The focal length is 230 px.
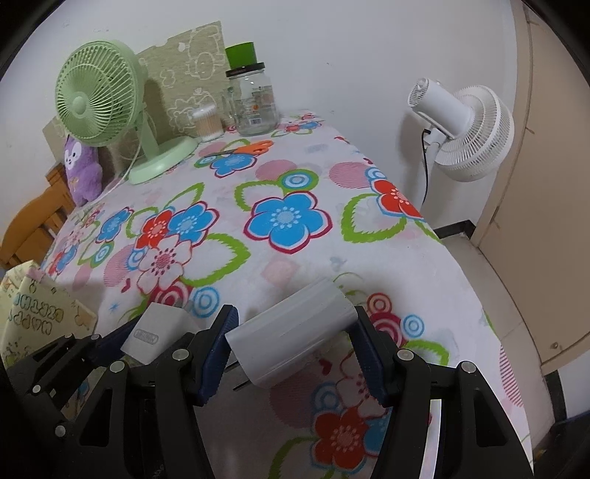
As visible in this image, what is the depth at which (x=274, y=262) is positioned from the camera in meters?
0.181

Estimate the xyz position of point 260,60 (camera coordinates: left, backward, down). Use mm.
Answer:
(74, -376, -438)

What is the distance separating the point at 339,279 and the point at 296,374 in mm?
73

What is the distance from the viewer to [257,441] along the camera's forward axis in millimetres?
96

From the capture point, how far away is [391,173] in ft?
2.222

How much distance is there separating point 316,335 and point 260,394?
6.4cm

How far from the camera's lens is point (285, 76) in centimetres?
41.6

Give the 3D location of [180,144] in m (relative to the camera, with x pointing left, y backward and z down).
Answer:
(0.233, -0.391, -0.223)

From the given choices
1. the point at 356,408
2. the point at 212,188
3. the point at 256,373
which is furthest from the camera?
the point at 212,188

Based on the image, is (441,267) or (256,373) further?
(441,267)

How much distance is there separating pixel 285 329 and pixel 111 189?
54.6 centimetres

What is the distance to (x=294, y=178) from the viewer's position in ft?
0.848

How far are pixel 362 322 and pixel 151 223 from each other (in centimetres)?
27.7

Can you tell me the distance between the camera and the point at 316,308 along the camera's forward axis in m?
0.096

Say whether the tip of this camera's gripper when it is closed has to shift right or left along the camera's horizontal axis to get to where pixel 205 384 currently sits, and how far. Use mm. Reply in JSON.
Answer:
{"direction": "left", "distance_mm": 32}

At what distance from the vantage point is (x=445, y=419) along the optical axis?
5.1 cm

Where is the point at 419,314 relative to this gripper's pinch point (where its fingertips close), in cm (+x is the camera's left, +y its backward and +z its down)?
(-8.4, -0.3, 0.5)

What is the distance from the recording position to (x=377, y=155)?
0.619 m

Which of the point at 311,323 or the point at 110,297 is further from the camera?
the point at 110,297

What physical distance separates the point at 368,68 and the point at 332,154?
1.266ft

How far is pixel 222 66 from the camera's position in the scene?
36.8 cm

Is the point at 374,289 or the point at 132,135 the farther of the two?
the point at 132,135

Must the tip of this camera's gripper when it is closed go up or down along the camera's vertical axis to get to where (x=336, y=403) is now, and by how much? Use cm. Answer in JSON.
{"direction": "down", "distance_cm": 4.9}

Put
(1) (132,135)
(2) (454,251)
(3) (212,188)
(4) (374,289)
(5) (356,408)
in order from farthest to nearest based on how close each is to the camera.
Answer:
(2) (454,251) > (1) (132,135) > (3) (212,188) > (4) (374,289) > (5) (356,408)

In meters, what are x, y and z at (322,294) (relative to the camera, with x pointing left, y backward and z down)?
(-0.013, -0.100, 0.019)

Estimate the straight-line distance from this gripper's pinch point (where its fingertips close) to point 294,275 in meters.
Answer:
0.045

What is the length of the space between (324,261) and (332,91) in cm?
50.6
